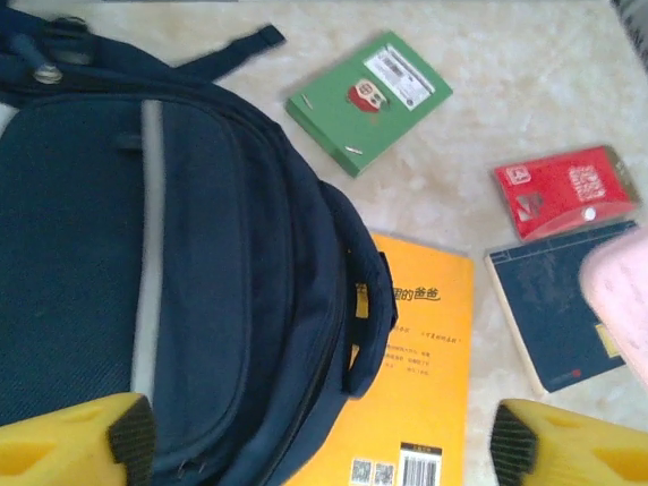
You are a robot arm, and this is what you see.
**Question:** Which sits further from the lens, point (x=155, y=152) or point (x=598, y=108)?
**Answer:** point (x=598, y=108)

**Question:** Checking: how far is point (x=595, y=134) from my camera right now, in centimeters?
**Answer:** 49.9

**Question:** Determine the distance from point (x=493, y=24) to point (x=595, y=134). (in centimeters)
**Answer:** 16.9

